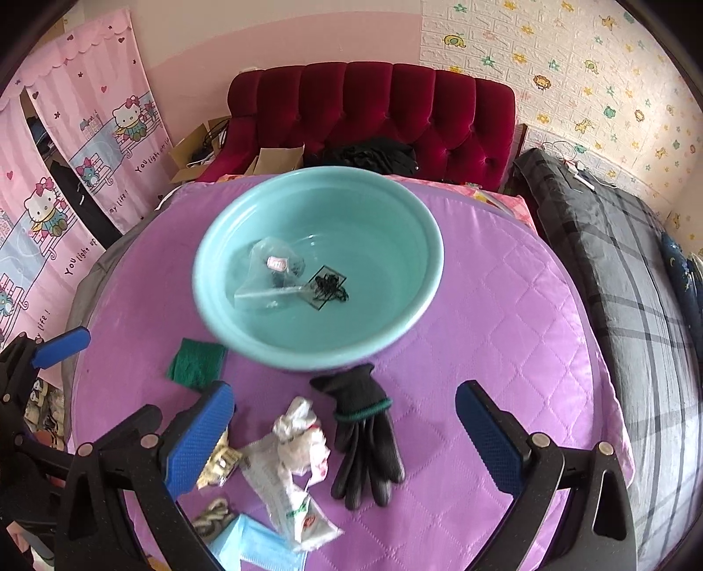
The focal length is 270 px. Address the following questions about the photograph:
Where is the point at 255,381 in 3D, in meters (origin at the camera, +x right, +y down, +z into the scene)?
(-0.108, 0.091, 0.297)

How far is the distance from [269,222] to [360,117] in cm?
85.5

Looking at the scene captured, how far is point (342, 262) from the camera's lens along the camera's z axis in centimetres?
37.0

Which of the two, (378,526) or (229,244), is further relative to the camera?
(229,244)

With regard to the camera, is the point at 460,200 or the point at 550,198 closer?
the point at 460,200

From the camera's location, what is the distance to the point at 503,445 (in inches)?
2.72

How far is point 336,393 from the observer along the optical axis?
0.800ft

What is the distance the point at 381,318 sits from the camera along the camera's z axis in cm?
31.8

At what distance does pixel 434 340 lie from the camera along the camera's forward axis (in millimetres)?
306

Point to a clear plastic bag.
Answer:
[268,272]

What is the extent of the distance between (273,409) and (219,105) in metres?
1.503

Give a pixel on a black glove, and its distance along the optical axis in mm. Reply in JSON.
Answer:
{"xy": [365, 435], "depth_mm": 233}

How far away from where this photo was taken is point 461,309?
32.3 centimetres

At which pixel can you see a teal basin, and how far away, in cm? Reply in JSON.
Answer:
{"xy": [431, 246], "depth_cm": 26.5}

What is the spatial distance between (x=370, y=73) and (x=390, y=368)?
3.600ft

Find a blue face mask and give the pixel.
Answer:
(259,549)

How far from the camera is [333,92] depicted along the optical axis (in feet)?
2.752

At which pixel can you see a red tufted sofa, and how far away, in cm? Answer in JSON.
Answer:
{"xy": [374, 106], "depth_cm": 86.0}

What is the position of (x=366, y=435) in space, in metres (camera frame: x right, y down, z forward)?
(0.019, 0.124, 0.233)

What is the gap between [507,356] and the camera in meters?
0.283

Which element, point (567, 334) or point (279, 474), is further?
point (567, 334)

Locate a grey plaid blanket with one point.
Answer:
[624, 272]

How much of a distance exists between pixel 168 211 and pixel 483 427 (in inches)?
24.17
